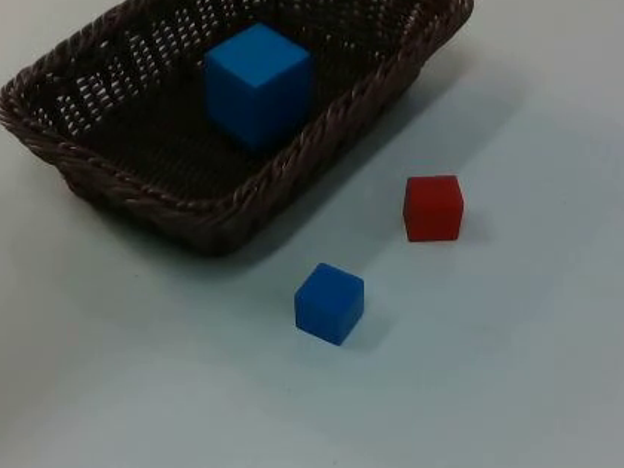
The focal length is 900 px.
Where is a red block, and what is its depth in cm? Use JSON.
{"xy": [431, 210], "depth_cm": 53.6}
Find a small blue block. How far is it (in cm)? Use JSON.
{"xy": [327, 305], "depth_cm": 48.5}
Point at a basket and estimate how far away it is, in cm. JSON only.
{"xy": [134, 193], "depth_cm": 50.0}
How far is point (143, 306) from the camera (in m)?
0.528
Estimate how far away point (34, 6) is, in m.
0.758
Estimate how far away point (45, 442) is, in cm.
46.7
